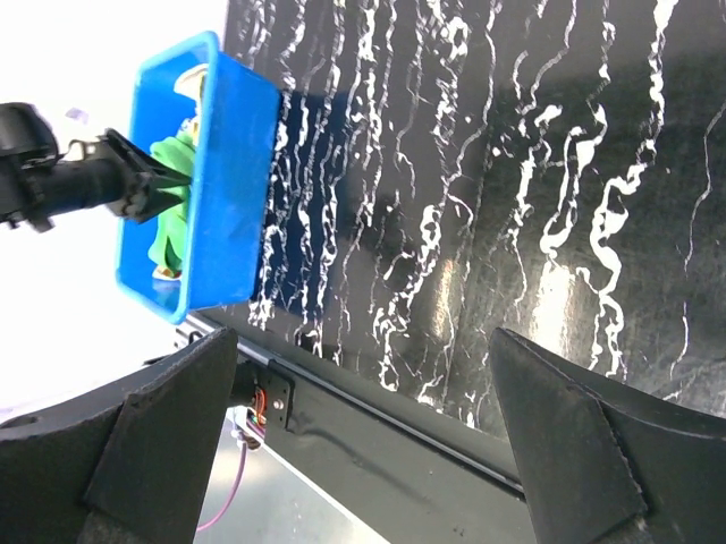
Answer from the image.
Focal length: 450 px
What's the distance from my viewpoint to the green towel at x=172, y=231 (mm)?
728 millimetres.
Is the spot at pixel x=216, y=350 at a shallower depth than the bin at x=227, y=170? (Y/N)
Y.
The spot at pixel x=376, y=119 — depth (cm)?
52.0 centimetres.
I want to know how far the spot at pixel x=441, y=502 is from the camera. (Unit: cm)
43.0 centimetres.
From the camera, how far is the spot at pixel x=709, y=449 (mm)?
54 millimetres.
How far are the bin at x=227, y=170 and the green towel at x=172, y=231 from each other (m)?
0.189 metres.
